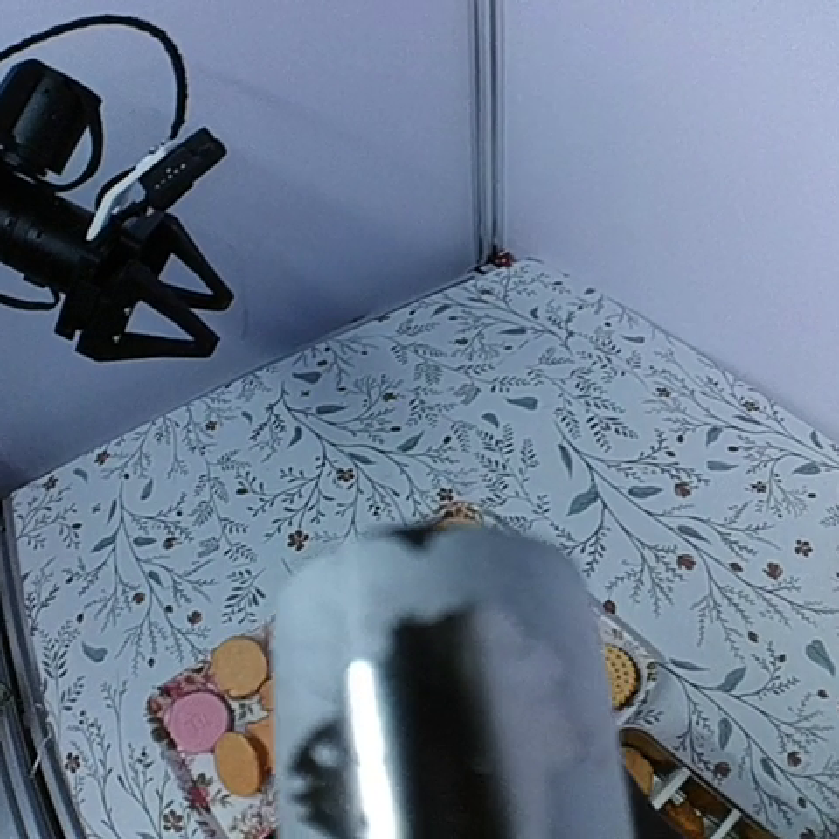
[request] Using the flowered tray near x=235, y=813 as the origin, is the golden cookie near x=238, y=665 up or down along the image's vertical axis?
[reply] Up
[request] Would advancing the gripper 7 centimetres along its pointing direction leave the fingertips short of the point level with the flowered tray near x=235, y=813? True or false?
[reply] True
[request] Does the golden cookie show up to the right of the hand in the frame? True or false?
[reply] False
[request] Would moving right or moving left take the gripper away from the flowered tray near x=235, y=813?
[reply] Right
